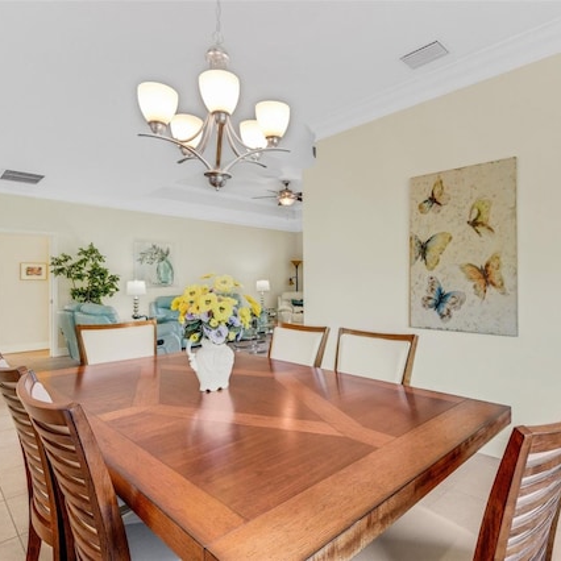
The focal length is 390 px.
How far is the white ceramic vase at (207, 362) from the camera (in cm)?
171.3
